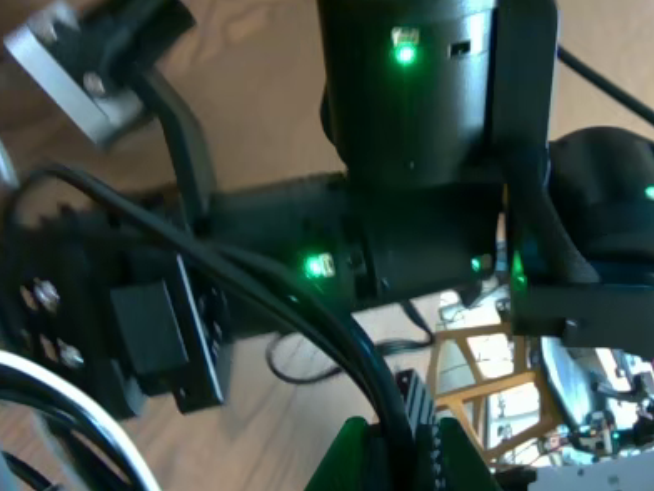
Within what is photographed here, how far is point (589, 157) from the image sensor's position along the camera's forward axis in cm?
18.0

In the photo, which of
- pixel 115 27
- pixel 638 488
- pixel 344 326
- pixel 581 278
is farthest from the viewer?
pixel 638 488

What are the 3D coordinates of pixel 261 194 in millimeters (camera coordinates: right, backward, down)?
(-22, -196, -18)

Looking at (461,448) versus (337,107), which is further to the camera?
(337,107)

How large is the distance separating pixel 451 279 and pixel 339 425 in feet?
1.164

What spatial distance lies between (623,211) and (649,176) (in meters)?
0.020

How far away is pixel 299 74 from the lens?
0.664 meters

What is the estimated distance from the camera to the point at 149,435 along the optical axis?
1.122 feet

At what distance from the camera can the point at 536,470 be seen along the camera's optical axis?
1.284 feet

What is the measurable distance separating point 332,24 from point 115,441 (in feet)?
0.472

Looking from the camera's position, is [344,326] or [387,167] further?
[387,167]

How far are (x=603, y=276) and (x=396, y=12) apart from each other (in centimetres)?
9.9

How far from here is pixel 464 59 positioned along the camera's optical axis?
14.1 centimetres

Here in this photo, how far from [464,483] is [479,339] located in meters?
2.517

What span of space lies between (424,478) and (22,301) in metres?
0.148

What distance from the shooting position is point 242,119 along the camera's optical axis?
1.751 feet

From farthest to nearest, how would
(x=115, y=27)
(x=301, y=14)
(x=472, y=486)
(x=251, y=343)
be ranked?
(x=301, y=14) → (x=251, y=343) → (x=115, y=27) → (x=472, y=486)

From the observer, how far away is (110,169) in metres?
0.383

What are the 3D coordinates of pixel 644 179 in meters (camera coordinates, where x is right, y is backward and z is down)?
(0.105, -0.166, -0.022)

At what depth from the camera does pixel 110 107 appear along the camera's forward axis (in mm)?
184

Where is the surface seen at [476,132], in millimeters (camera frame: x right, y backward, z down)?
(44, -157, -33)

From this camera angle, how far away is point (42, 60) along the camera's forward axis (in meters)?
0.179

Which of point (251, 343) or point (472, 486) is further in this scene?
point (251, 343)
